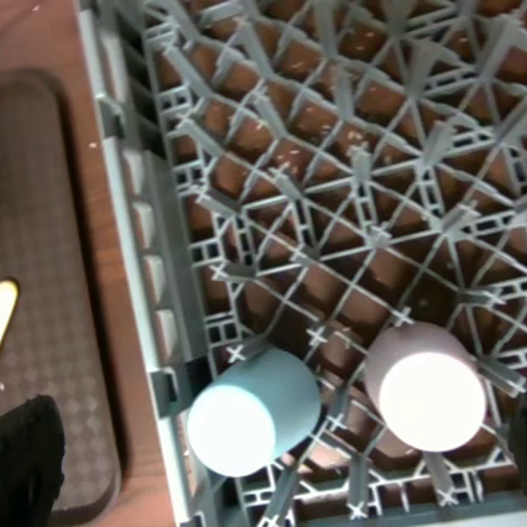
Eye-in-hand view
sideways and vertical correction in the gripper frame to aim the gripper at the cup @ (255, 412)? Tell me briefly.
Go 14 millimeters left and 127 millimeters down.
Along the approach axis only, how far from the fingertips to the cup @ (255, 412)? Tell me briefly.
147 millimeters along the approach axis.
